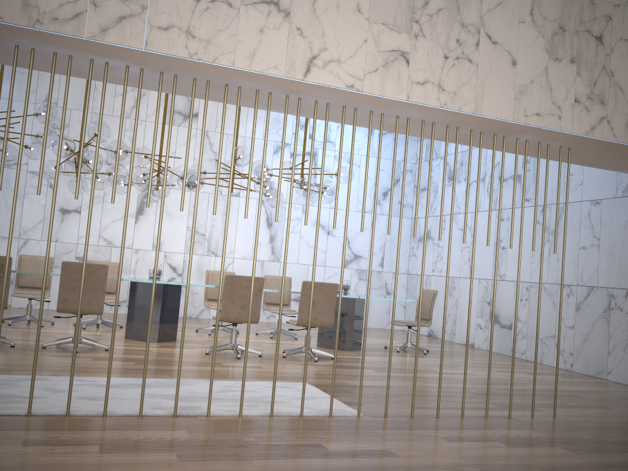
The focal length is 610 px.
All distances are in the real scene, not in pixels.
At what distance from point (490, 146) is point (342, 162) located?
23.9 feet

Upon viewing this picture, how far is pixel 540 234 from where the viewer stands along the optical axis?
9942 mm

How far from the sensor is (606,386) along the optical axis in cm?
780

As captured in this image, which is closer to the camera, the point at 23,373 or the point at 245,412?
the point at 245,412

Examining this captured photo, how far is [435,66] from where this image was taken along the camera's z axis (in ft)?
16.0

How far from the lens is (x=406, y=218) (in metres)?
13.8

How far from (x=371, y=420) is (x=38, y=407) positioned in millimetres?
2436

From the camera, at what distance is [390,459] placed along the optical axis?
12.6ft

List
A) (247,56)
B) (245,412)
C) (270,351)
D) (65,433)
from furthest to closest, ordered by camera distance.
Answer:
1. (270,351)
2. (245,412)
3. (247,56)
4. (65,433)

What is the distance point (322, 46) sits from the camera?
4.54 m

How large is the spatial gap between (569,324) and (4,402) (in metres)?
7.72

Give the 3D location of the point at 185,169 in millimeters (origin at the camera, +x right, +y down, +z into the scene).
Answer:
(-931, -482, 4424)

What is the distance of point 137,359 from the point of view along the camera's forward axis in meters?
6.61

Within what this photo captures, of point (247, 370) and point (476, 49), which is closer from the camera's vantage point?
point (476, 49)

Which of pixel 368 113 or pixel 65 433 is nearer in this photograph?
pixel 65 433

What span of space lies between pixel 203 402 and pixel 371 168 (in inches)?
370

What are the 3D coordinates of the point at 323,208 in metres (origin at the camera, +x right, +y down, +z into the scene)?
(0.20, -0.58, 13.12)

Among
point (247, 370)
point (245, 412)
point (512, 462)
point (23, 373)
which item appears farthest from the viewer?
point (247, 370)

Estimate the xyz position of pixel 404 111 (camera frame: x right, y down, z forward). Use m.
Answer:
(0.75, -1.03, 5.09)

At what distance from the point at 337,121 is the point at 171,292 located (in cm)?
392

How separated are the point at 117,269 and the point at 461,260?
21.0 feet

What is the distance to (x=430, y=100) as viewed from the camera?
15.9 feet

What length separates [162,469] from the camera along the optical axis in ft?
10.7
